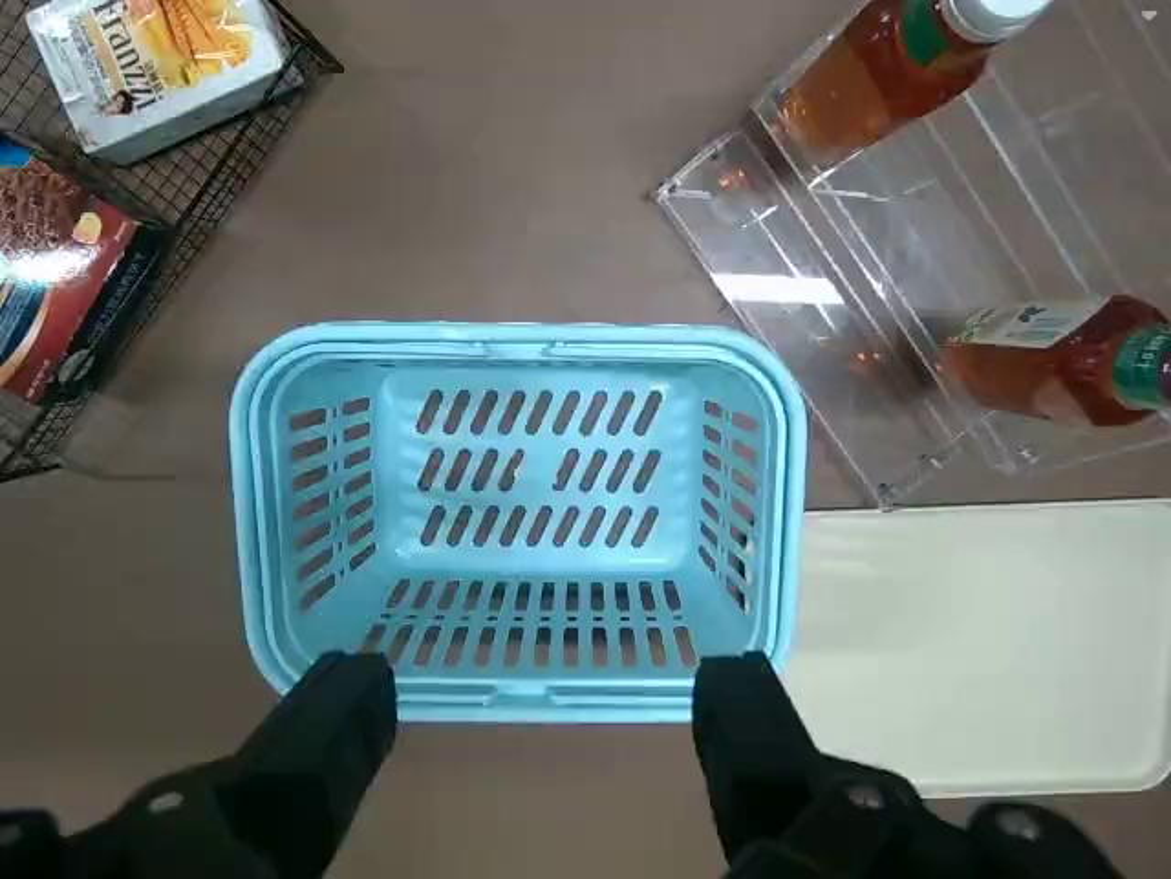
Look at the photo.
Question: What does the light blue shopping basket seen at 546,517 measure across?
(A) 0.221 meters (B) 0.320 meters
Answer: (B) 0.320 meters

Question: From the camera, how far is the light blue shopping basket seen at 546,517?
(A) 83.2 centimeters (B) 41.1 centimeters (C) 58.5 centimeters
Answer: (C) 58.5 centimeters

